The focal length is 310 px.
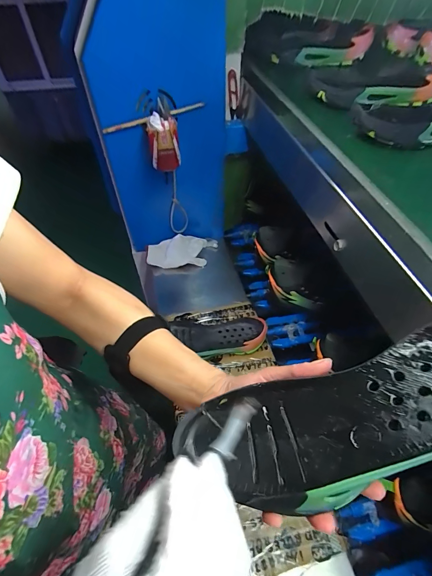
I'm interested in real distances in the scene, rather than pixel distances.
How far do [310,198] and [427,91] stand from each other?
0.321 metres

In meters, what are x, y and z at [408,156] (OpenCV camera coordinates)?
(0.303, -0.194, 0.528)

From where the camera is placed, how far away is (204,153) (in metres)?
0.895

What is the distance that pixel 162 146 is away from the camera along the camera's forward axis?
0.735 metres

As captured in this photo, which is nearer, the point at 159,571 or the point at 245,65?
the point at 159,571

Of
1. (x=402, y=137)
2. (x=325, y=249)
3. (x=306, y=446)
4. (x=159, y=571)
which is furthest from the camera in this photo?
(x=325, y=249)

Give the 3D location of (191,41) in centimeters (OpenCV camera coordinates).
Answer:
(-4.9, -48.1, 73.5)

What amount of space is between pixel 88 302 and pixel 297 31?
36.01 inches

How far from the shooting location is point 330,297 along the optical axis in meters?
0.751

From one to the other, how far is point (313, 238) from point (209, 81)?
0.415 m

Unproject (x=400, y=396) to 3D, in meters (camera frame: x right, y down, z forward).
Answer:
(0.132, 0.080, 0.206)

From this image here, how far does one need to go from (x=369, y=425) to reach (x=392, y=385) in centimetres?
3.5

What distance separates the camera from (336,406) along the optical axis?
0.732ft

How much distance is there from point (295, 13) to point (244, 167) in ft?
1.013

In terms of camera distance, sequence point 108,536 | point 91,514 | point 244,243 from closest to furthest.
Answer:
point 108,536
point 91,514
point 244,243

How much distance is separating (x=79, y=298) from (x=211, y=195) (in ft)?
2.248

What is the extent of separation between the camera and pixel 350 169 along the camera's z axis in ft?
1.603

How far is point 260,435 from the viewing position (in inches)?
9.41

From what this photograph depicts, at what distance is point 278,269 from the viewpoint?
2.574 ft

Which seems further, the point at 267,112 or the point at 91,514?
the point at 267,112

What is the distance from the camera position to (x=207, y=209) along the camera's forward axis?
983 mm

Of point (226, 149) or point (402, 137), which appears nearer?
point (402, 137)

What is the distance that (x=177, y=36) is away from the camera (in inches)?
29.27
